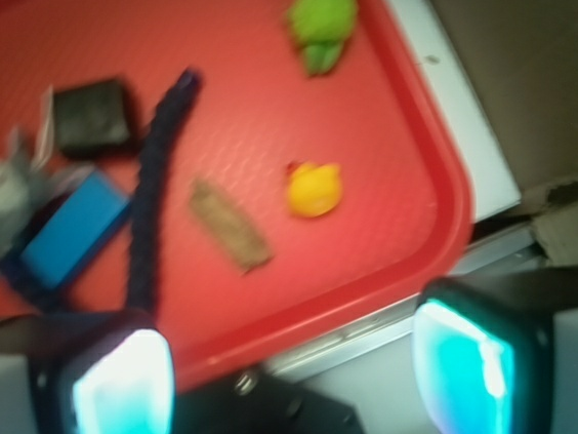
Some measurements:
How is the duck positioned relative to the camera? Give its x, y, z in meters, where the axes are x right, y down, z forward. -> (0.012, -0.012, 0.210)
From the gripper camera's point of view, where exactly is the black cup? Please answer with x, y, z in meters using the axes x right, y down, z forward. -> (-0.121, -0.056, 0.195)
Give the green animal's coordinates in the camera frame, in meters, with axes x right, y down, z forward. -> (0.019, -0.129, 0.216)
